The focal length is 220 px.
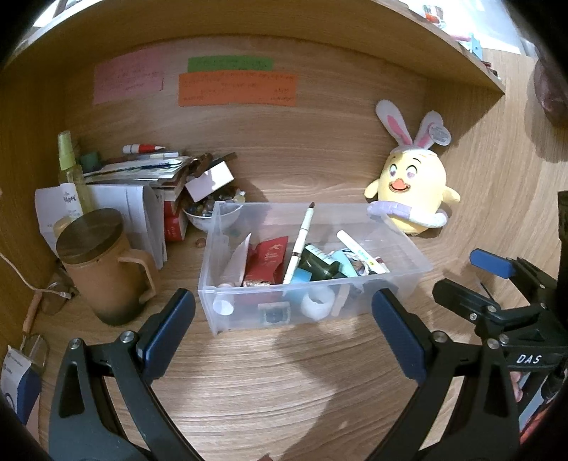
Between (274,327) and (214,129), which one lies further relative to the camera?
(214,129)

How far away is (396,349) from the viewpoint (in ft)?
0.25

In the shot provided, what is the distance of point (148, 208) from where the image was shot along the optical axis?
236 millimetres

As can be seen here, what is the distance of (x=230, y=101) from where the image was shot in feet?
1.05

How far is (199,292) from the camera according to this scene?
0.553 feet

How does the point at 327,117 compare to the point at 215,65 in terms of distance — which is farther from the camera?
the point at 327,117

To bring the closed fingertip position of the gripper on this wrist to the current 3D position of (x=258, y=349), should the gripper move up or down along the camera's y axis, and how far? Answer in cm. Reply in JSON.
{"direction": "down", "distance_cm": 9.1}

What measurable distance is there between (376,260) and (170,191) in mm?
324

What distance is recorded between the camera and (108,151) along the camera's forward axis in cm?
29.2

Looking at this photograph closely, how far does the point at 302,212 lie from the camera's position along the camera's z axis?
0.33 metres

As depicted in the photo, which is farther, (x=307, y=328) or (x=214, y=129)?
(x=214, y=129)

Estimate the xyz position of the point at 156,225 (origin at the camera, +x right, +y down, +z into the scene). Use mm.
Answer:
(-176, -6, 265)

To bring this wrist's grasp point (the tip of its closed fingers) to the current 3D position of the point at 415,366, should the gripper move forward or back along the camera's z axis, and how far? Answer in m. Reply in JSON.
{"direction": "back", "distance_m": 0.073}

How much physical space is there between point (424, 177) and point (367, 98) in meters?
0.20

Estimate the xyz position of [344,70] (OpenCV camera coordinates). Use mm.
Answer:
(115, -304, 322)

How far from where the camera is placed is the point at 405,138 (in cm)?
37.6

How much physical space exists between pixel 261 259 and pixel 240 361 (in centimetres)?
14.4

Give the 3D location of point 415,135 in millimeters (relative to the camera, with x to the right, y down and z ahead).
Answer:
(318, -229, 423)

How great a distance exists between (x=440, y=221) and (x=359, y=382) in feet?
1.02

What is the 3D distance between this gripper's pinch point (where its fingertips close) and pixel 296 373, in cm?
12.0

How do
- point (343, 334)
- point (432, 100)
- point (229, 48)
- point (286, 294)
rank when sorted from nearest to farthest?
point (286, 294) < point (343, 334) < point (229, 48) < point (432, 100)

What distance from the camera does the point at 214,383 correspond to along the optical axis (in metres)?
0.16

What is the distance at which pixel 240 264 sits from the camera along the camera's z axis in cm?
25.7

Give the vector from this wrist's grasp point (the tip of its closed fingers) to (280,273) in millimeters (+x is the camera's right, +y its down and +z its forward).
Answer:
(-3, 17, 123)

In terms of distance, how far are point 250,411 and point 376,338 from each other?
0.531 ft

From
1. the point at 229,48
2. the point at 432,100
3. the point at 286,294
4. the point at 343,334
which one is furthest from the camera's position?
the point at 432,100

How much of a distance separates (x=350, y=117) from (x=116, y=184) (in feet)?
1.36
